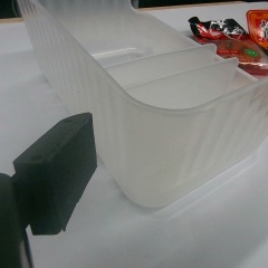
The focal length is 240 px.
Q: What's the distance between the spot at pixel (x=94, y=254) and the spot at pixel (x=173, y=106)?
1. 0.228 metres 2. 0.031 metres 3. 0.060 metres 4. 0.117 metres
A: 4
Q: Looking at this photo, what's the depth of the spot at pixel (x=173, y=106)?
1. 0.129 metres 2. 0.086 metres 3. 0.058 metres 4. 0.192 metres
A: 4
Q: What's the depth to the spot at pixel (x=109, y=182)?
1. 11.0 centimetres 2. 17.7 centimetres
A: 2
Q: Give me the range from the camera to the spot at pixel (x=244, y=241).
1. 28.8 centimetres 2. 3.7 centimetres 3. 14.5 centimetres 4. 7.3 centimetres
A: 3
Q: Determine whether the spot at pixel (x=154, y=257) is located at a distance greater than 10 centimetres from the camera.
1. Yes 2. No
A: 1
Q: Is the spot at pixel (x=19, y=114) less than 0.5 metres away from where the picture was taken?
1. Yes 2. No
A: 1
